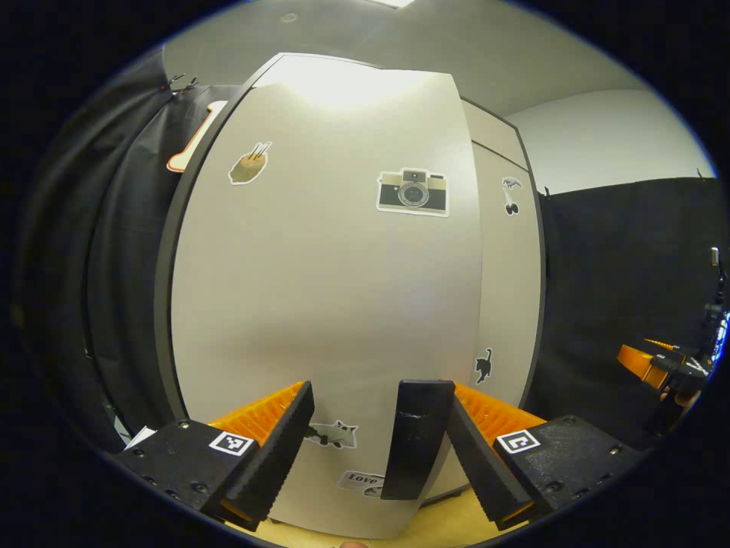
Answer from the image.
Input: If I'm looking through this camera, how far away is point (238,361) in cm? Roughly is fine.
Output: 15
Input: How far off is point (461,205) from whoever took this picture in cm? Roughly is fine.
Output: 18
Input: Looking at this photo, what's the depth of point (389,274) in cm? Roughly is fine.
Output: 17
